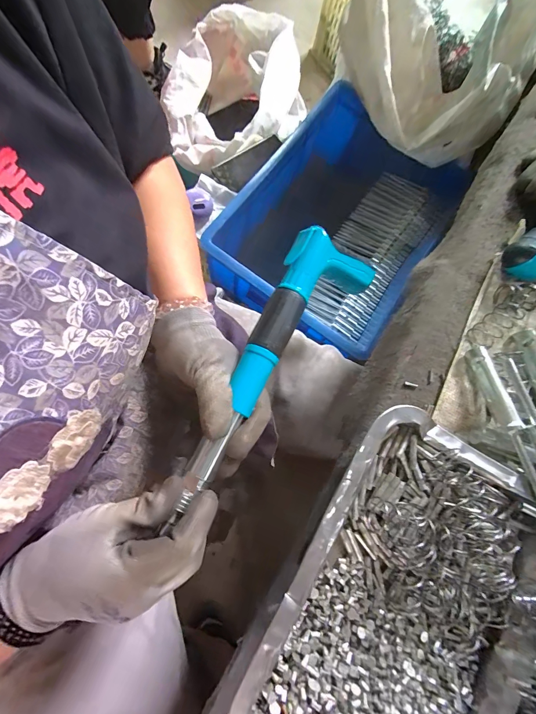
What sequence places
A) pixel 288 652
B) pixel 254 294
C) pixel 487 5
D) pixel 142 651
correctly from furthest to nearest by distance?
1. pixel 487 5
2. pixel 254 294
3. pixel 142 651
4. pixel 288 652

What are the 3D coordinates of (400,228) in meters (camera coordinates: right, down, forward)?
(0.239, -0.232, 0.591)

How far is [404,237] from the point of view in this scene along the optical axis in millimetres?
591

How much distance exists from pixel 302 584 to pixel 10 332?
23.5 cm

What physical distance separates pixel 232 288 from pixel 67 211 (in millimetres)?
331

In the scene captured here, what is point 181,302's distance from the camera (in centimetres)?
30.2

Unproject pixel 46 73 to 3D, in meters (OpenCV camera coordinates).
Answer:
(-0.115, -0.147, 0.169)

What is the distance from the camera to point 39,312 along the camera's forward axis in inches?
6.75

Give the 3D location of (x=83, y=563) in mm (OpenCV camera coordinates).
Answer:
(-118, 132, 210)

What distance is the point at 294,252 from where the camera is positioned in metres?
0.307

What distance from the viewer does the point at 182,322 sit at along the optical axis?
0.293 m

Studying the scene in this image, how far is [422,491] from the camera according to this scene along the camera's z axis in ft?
0.847

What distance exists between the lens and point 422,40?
18.17 inches

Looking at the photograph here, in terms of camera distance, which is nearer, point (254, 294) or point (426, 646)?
point (426, 646)

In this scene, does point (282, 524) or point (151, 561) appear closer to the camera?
point (151, 561)

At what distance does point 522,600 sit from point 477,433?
0.397ft

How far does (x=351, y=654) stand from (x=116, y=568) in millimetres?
178

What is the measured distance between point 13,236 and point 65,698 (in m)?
0.400

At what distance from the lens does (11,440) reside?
0.176 metres

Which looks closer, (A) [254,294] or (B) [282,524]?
(A) [254,294]

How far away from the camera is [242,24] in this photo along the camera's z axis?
2.523ft

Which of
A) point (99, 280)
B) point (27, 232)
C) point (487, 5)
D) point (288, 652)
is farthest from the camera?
point (487, 5)

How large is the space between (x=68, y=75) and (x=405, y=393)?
0.321 metres
